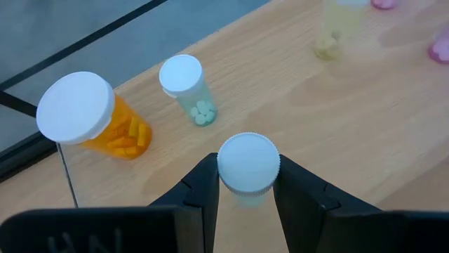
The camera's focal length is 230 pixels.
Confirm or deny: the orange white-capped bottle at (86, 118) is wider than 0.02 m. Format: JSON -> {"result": true}
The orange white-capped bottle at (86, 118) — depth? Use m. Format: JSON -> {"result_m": 0.128}
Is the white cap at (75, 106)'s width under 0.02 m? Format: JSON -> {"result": false}
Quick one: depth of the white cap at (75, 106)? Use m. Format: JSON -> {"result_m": 0.131}
